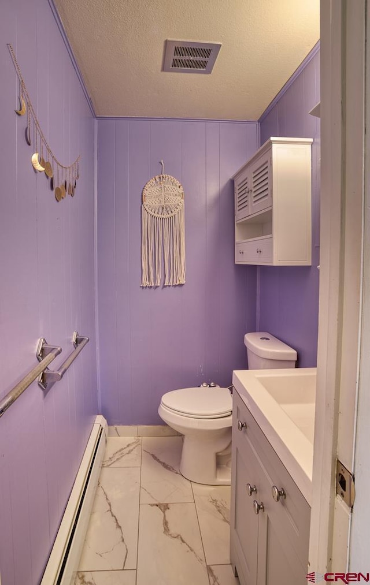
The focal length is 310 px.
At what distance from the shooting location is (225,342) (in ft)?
7.45

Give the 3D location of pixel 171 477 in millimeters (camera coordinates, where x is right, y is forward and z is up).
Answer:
(-78, 1854, -1107)

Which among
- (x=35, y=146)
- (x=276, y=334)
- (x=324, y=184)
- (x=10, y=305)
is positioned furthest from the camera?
(x=276, y=334)

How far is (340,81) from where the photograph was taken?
459 mm

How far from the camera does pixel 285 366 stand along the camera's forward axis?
1.64 meters

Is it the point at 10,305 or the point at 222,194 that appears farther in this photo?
the point at 222,194

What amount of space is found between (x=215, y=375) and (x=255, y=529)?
1295 millimetres

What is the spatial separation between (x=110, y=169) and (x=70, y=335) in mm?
1233

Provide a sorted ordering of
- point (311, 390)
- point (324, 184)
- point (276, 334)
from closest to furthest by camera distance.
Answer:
point (324, 184) < point (311, 390) < point (276, 334)

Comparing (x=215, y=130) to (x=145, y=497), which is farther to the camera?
(x=215, y=130)

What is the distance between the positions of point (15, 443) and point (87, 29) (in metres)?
1.63

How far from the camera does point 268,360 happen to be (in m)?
1.69

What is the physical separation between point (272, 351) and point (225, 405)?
43cm

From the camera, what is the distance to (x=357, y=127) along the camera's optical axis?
435 millimetres

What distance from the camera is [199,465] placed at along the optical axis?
1804mm

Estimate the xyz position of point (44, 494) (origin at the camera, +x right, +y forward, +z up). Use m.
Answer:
(-0.48, 1.06, -0.69)

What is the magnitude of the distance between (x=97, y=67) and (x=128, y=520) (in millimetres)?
2290

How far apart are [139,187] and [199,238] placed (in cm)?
54

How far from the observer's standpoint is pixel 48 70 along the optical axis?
3.82 ft

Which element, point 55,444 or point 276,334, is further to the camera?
point 276,334

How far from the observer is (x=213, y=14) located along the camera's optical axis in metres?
1.27

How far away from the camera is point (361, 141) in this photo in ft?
1.41

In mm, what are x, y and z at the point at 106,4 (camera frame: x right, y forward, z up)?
(-311, 1224, 1134)
